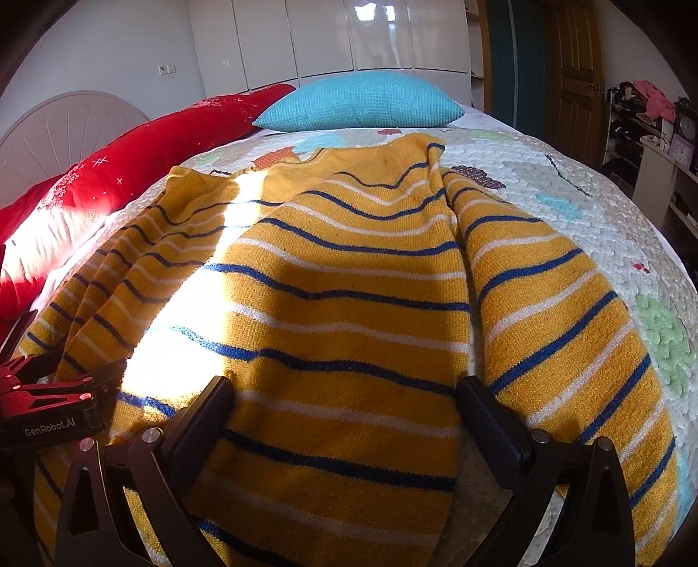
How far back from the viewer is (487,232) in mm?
131

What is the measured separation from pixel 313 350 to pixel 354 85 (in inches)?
21.86

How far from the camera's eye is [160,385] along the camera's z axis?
101 mm

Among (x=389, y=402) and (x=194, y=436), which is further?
(x=389, y=402)

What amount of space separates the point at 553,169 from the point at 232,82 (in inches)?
93.32

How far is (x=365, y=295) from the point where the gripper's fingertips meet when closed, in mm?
40

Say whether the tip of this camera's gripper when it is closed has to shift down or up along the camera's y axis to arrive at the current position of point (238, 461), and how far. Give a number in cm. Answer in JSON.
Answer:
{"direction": "down", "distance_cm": 2.5}

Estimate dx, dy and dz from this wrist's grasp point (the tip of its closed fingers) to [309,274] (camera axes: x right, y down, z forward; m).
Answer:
(-0.020, -0.051, 0.018)

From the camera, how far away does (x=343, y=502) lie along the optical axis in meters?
0.070

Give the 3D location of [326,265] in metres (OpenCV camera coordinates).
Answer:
(-0.010, -0.020, 0.152)

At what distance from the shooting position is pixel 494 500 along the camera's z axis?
2.62 inches

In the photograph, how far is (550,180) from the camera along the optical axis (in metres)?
0.240

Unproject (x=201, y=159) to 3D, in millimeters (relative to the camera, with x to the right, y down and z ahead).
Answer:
(-319, -315, 478)

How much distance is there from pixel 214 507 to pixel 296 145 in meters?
0.503

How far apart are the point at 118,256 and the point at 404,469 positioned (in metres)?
0.287

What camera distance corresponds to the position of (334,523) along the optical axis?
6.5cm

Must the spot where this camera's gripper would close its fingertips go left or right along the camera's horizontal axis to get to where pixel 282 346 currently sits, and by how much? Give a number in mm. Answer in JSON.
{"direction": "left", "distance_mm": 29}

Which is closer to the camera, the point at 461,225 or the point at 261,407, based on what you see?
the point at 261,407

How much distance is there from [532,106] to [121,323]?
3.544 metres

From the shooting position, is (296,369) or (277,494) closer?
(277,494)

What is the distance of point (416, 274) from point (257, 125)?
53.9cm

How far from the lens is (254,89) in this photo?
1576 mm

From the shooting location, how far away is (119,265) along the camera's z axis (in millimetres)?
190

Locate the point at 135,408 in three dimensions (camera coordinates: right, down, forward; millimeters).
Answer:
(-98, 51, 90)

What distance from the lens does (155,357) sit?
0.111m

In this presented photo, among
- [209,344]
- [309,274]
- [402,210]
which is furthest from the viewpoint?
[402,210]

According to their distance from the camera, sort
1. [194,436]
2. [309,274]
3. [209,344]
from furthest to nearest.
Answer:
[309,274] → [209,344] → [194,436]
